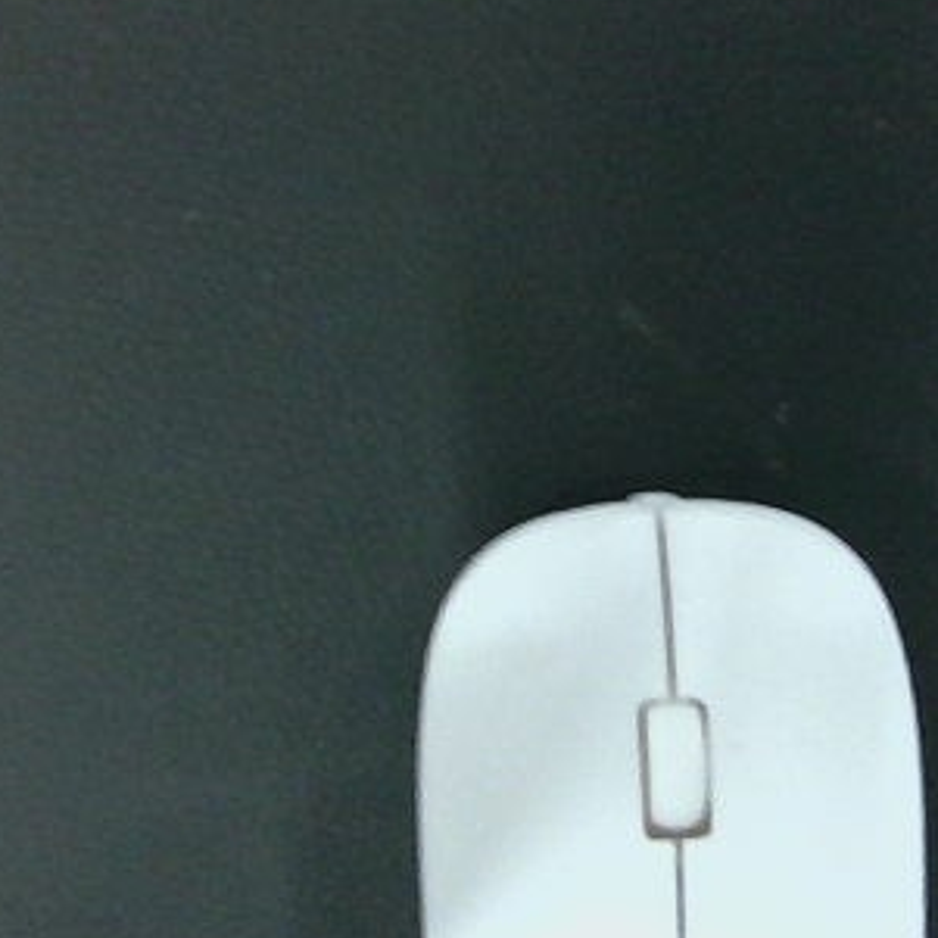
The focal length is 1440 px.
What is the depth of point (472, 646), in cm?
16.0
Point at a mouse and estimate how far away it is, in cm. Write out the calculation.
Location: (671, 733)
Opposite edges: (419, 894), (923, 894)
Size in pixels = 923 − 419 = 504 px
True size ≈ 5.8 cm
Distance from the camera = focal length × true size ÷ size in pixels = 1440 × 5.8 ÷ 504 = 16.6 cm
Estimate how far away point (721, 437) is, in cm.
17.2
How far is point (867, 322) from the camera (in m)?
0.169
